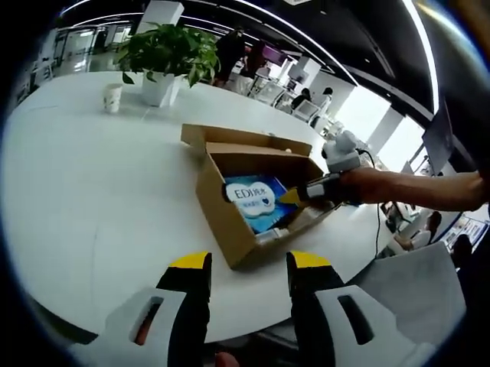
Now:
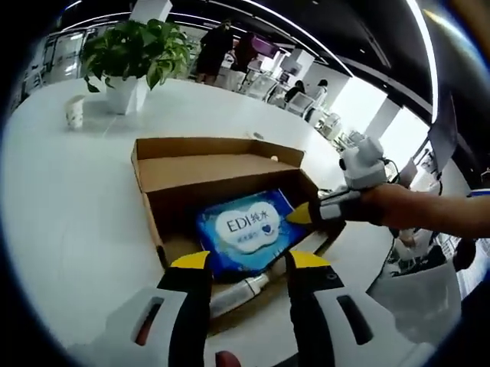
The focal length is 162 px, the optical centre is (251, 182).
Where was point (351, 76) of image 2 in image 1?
[356, 85]
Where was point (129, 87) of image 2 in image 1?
[167, 83]
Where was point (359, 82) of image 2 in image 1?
[364, 91]
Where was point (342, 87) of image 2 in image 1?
[347, 96]
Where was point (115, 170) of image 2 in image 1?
[160, 148]
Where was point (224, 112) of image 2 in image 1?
[242, 114]
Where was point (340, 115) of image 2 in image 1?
[344, 123]
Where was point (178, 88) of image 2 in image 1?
[202, 89]
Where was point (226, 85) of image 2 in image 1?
[236, 90]
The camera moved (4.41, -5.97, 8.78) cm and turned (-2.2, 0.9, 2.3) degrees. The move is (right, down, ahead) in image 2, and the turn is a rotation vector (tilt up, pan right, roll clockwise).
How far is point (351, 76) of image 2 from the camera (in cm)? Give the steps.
In image 1: (356, 85)
Lens distortion: too large to triangulate
Depth by eye ≈ 395.8 cm
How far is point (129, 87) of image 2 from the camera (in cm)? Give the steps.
In image 1: (167, 83)
Lens distortion: too large to triangulate
Depth by eye ≈ 28.8 cm
